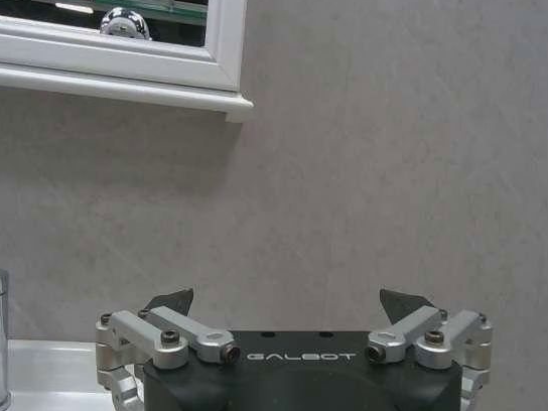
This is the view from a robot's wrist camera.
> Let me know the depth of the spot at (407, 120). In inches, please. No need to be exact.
approximately 26 in
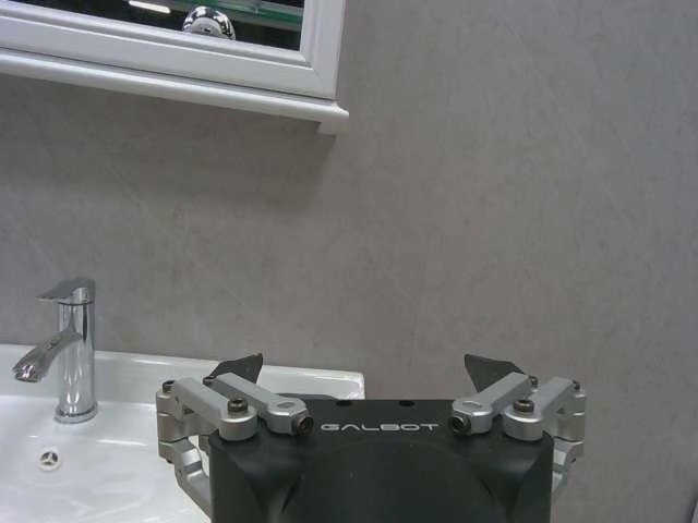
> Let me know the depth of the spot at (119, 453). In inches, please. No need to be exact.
approximately 21 in
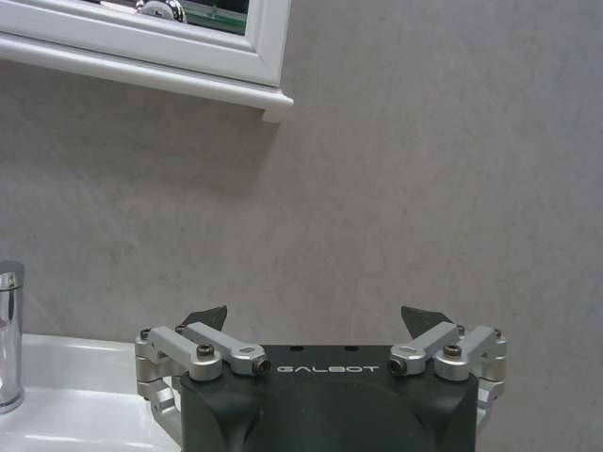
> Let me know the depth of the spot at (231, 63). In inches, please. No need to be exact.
approximately 17 in
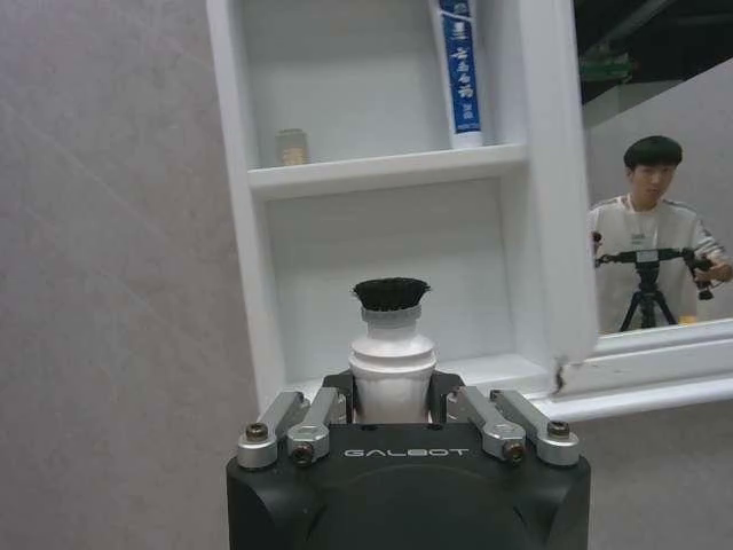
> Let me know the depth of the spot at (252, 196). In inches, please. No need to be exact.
approximately 16 in
